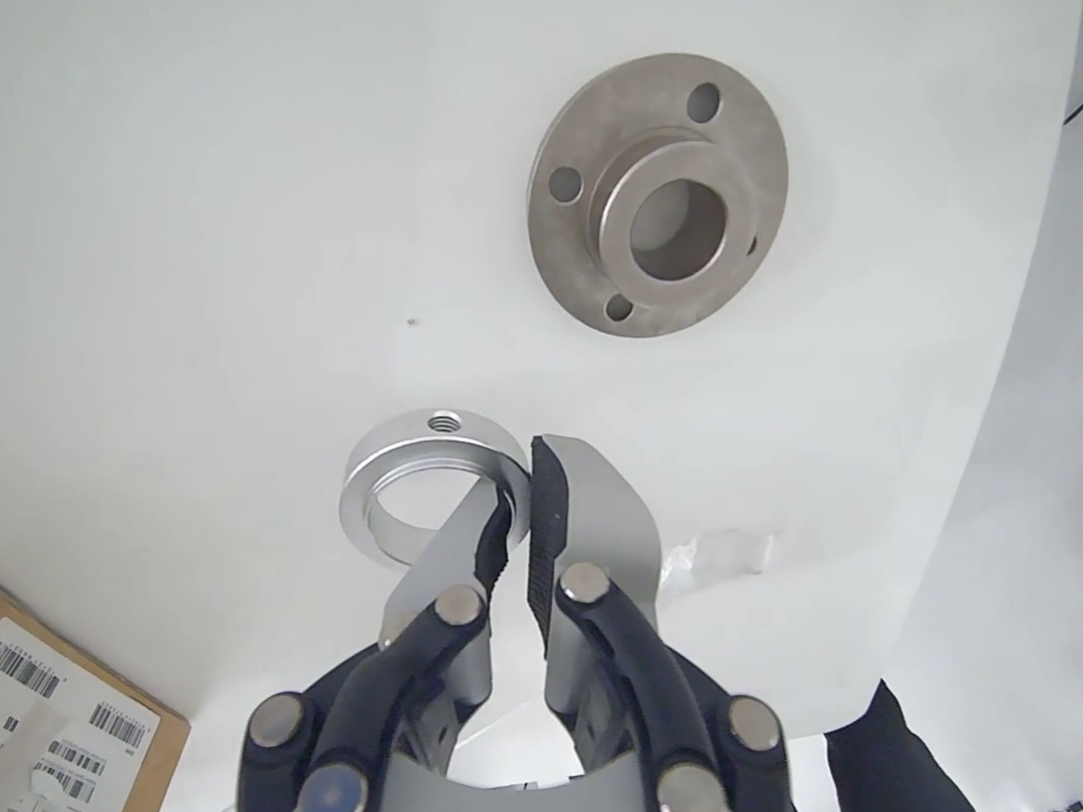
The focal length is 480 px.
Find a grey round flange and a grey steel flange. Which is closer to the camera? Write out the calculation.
Grey round flange: pixel (423, 439), depth ≈ 11.6 cm
Grey steel flange: pixel (675, 132), depth ≈ 8.5 cm
Comparison: 8.5 < 11.6
Closer: grey steel flange
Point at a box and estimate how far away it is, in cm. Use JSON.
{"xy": [41, 762], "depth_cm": 18.6}
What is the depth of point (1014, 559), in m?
1.107
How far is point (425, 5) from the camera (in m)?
0.081
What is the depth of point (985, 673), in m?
1.421
